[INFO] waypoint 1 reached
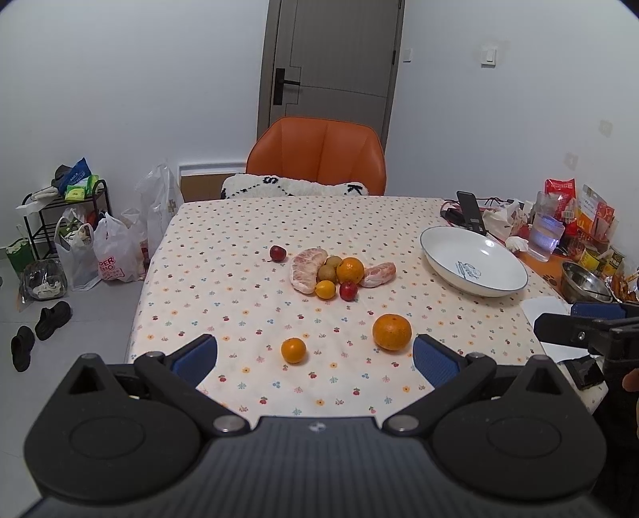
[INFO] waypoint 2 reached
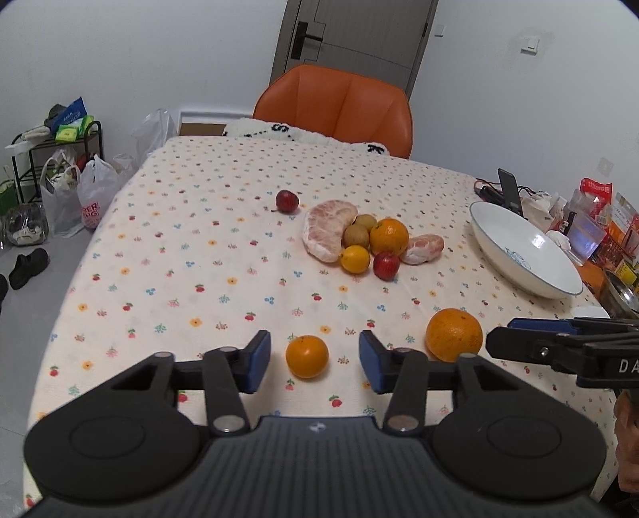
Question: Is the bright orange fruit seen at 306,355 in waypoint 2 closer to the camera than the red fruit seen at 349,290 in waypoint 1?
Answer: yep

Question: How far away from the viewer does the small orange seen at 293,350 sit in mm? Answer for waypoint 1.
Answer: 283

